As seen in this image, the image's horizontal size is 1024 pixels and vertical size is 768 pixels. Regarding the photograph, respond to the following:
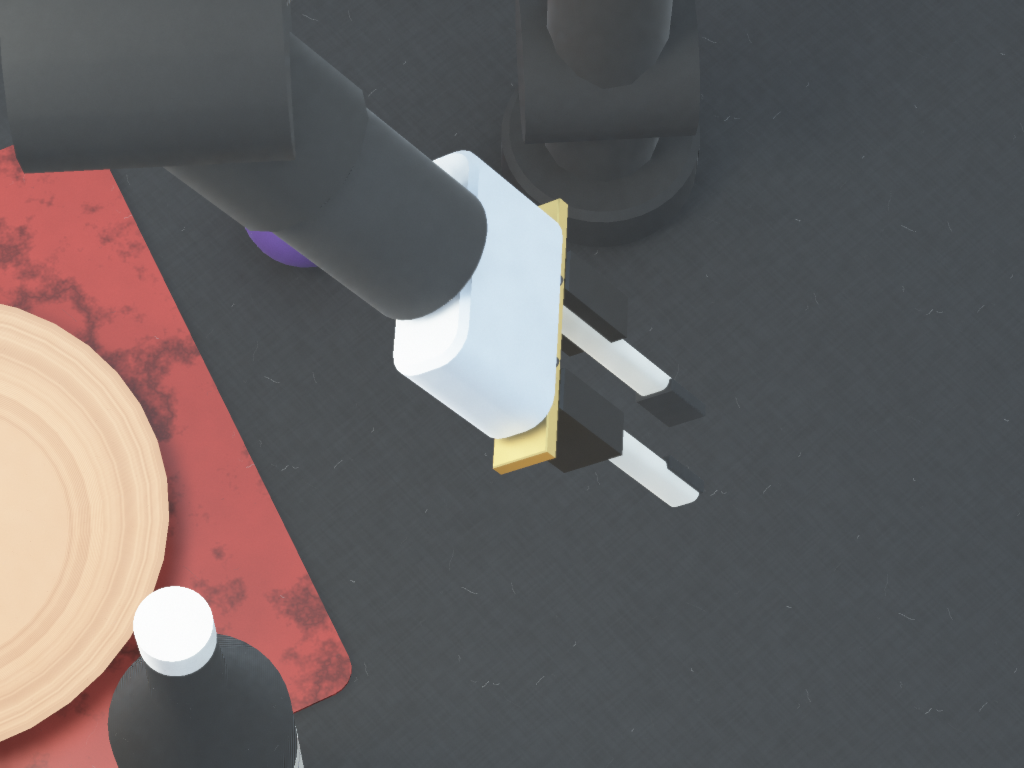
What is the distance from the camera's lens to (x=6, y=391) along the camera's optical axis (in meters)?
1.477

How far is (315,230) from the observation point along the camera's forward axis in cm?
96.1

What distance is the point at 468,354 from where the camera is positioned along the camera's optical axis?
0.996 m

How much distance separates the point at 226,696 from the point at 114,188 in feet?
1.423

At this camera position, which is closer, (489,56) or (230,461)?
(230,461)

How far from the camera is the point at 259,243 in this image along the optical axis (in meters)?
1.485

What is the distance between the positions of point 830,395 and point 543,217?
0.465 m

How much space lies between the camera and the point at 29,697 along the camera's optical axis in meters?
1.400

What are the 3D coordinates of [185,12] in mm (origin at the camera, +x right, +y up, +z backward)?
(-97, 111, -883)

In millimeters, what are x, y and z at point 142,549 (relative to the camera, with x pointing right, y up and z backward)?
(-178, -80, -1430)

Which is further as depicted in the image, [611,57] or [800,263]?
[800,263]

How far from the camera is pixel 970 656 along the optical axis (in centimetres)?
143.4

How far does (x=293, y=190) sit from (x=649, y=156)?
1.910 feet

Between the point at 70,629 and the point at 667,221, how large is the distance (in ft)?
1.209

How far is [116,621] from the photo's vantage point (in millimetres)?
1414

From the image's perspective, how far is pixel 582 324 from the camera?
1079 millimetres

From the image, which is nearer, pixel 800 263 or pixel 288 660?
pixel 288 660
